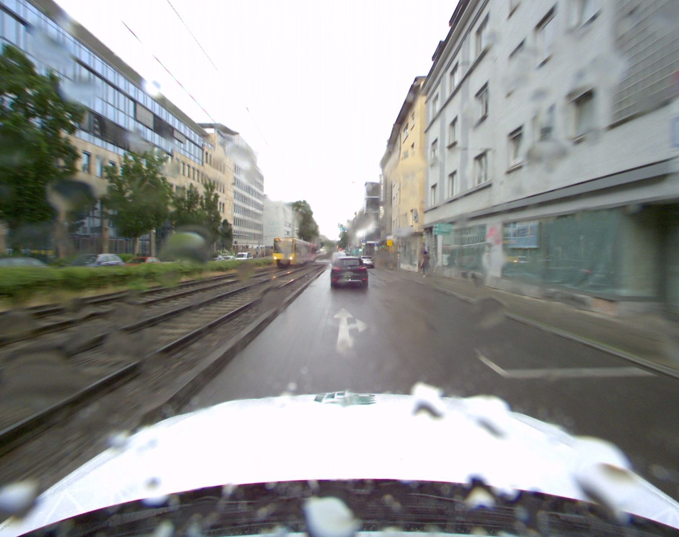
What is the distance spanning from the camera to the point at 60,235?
26704 mm

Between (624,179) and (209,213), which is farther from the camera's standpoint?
(209,213)

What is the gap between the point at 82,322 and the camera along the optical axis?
8.29 metres

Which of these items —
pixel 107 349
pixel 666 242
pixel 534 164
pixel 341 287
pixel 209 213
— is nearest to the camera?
pixel 107 349

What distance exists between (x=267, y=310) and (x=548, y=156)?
361 inches

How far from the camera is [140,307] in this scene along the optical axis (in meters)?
10.7

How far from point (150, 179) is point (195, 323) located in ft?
87.8

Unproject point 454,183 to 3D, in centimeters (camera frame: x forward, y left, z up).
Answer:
(2210, -686, 508)

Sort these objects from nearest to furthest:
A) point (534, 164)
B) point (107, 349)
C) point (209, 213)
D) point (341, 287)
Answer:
point (107, 349), point (534, 164), point (341, 287), point (209, 213)

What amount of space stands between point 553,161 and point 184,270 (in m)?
17.9

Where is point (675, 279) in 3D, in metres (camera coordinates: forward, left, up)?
(8.10, -7.32, -0.24)

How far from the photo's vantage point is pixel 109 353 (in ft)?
20.2

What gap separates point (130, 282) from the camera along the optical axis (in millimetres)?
15337

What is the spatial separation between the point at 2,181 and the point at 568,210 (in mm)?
26123

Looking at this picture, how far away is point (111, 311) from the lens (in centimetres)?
1057

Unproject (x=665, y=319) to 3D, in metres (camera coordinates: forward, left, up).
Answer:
(8.08, -7.04, -1.08)

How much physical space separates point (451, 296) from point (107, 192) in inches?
1165

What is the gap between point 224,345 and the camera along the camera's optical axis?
619cm

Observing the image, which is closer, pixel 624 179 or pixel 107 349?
pixel 107 349

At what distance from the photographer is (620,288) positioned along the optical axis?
28.0 ft

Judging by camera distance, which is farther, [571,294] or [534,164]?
[534,164]

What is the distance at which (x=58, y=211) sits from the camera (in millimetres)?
20571

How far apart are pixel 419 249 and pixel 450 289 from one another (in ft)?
52.2
